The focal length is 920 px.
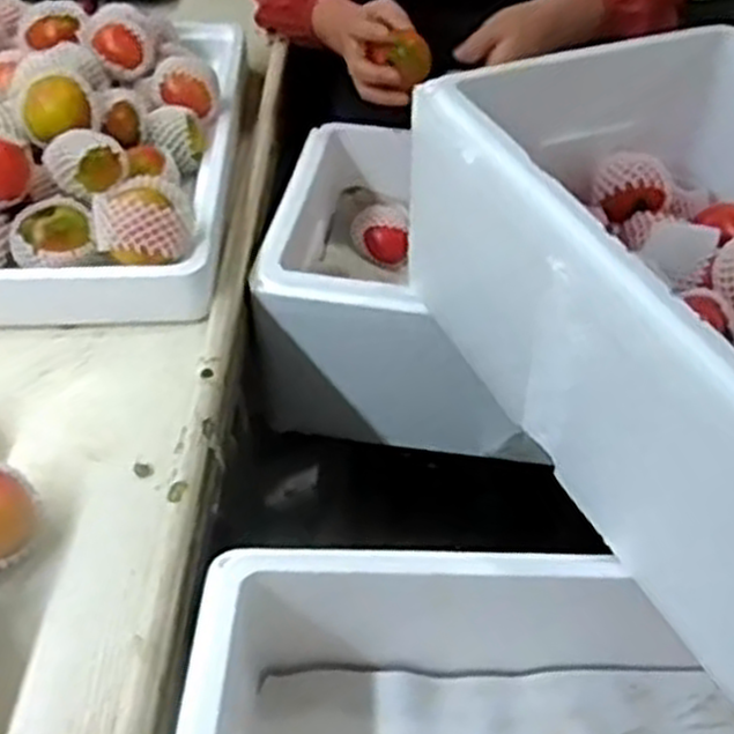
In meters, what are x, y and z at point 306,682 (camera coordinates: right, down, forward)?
(-0.042, 0.227, 0.649)

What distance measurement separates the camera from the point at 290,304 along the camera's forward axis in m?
0.801

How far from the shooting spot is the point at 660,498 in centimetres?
51.9

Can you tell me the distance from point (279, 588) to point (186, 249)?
0.310 metres

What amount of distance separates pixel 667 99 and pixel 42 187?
1.749 feet

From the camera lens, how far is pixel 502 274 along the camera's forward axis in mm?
625

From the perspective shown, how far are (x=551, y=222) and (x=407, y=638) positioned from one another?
0.300 metres

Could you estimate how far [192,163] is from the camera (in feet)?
2.950

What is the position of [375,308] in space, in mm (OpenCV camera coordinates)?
(9, -48, 787)

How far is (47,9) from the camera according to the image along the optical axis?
0.998 m

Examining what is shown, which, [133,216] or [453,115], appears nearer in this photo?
[453,115]

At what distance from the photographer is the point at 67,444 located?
0.697 metres

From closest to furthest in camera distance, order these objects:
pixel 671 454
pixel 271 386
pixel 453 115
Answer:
pixel 671 454 → pixel 453 115 → pixel 271 386

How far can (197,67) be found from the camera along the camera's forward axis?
3.110 feet

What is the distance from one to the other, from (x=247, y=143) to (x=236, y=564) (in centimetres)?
52.9

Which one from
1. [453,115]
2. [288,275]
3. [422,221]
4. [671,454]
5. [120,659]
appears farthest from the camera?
[288,275]

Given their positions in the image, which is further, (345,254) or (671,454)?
(345,254)

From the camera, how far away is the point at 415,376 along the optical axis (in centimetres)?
82.9

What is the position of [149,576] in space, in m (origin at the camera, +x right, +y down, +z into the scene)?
(-0.136, 0.134, 0.587)

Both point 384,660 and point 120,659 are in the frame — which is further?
point 384,660

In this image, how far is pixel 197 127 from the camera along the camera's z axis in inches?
35.74

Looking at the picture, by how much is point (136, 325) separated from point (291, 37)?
0.520 meters

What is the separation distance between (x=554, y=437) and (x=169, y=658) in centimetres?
28.4
